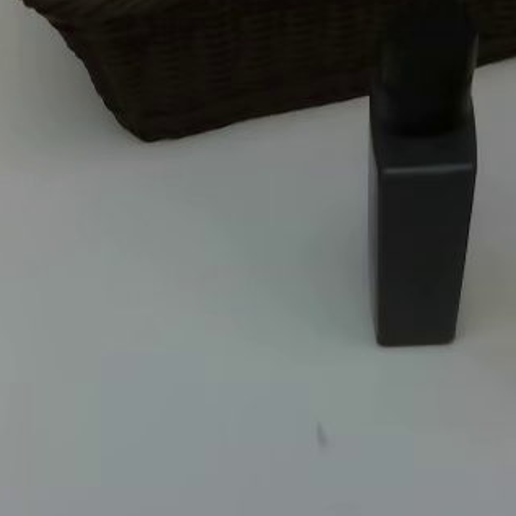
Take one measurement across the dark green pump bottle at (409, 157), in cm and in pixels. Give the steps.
Actual span ≈ 3.5 cm
Edges: (373, 157), (476, 157)
Apparent span = 476 - 373 = 103 px
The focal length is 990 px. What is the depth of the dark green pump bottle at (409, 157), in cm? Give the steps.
Depth = focal length × actual span / apparent span = 990 × 3.5 / 103 = 33.6 cm
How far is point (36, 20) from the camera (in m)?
0.584
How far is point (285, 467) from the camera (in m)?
0.398
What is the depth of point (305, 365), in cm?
42.6
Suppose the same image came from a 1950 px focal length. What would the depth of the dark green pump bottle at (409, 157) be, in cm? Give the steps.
Depth = focal length × actual span / apparent span = 1950 × 3.5 / 103 = 66.3 cm
